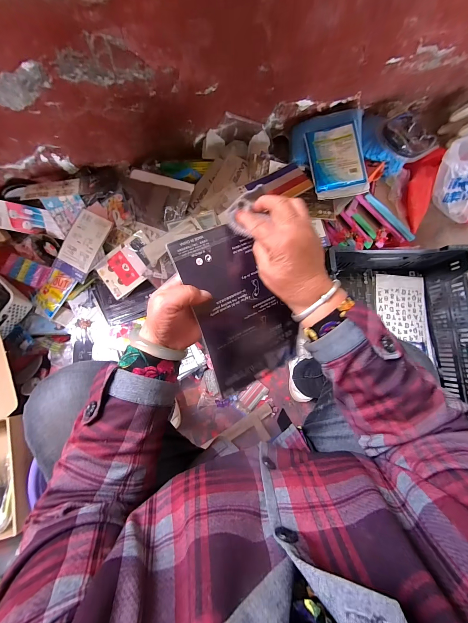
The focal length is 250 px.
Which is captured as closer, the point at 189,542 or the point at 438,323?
the point at 189,542

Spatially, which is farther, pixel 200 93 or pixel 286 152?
pixel 286 152

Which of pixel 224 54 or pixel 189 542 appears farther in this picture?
pixel 224 54

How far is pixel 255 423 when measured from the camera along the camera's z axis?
2.381 feet

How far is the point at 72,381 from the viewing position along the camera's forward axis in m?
0.332

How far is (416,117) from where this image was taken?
3.187 ft

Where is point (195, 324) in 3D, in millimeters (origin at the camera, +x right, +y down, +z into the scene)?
(-47, 16, 308)

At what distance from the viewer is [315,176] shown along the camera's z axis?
74.3 centimetres

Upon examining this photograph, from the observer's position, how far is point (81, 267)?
725 mm

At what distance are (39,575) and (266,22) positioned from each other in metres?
0.911

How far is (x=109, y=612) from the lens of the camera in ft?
0.513

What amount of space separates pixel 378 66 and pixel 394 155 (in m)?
0.245

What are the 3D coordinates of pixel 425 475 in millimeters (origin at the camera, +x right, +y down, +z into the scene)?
(177, 152, 232)

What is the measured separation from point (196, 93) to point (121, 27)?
200 millimetres

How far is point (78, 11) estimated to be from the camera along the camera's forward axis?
43.5 centimetres

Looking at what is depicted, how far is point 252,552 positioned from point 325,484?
95mm

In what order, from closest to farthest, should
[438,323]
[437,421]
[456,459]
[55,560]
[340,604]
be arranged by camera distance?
[340,604]
[55,560]
[456,459]
[437,421]
[438,323]

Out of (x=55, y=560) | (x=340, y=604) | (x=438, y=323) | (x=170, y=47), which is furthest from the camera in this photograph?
(x=438, y=323)

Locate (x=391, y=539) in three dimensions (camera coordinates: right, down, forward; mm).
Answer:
(113, 164, 181)

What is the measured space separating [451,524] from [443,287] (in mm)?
801

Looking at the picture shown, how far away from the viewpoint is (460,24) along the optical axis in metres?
0.686

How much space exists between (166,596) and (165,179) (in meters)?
0.802

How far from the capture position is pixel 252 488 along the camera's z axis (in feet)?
0.815
